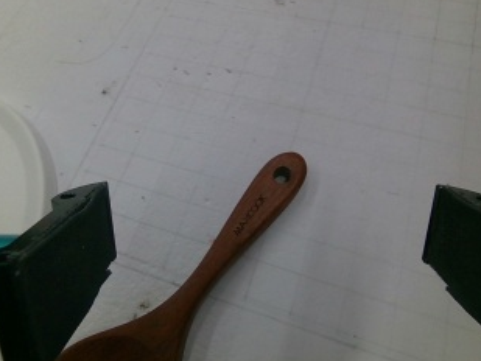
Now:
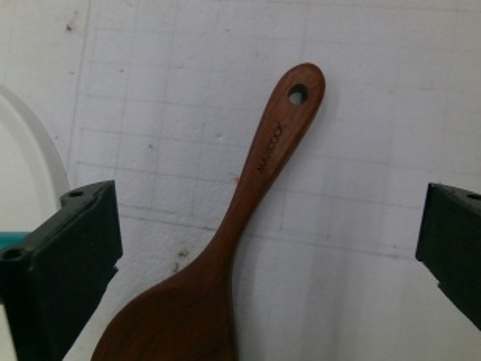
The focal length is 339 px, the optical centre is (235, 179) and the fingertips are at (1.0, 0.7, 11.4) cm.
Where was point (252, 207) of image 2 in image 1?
[223, 266]
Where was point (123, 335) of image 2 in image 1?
out of view
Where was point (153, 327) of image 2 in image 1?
out of view
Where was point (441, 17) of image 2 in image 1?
[408, 141]
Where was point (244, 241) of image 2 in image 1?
[208, 301]
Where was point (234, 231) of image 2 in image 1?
[200, 286]
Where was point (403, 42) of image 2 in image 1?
[377, 153]
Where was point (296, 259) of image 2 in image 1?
[255, 331]
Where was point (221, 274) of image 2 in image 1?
[177, 329]
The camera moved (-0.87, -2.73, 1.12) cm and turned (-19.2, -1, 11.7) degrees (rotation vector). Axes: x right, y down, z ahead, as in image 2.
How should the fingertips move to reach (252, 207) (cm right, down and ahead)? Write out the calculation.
Same point in image 1: (223, 266)
Lens distortion: small
Without the rotation = (223, 266) rotated by (19.2, 1, -11.7) degrees = (235, 151)
Shift in y = 151 - 207 = -56 px
Pixels from centre = 151 - 179 = -28 px
Depth = (focal length * move down - pixels from centre * move ahead) / shift = (339 * (-2.73) - (-28) * 1.12) / (-56) = (-925.47 - (-31.36)) / (-56) = -894.11 / (-56) = 16.0 cm
Right of the camera = (x - centre x) * depth / focal length = (252 - 235) * 16.0 / 339 = 0.8 cm
Down from the camera = (y - centre y) * depth / focal length = (207 - 179) * 16.0 / 339 = 1.3 cm
Offset = (right, down, depth) - fingertips = (0.8, 1.3, 16.0) - (1.0, 0.7, 11.4) = (-0.2, 0.6, 4.6) cm
Is that point where the fingertips would close? no
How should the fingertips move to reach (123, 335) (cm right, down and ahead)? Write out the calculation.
Same point in image 1: out of view, so can't triangulate
Depth by eye ≈ 17.2 cm
Right of the camera = (x - centre x) * depth / focal length = (123 - 235) * 17.2 / 339 = -5.7 cm
Down from the camera = (y - centre y) * depth / focal length = (335 - 179) * 17.2 / 339 = 7.9 cm
Offset = (right, down, depth) - fingertips = (-5.7, 7.9, 17.2) - (1.0, 0.7, 11.4) = (-6.7, 7.2, 5.8) cm
Is that point where the fingertips would close? no
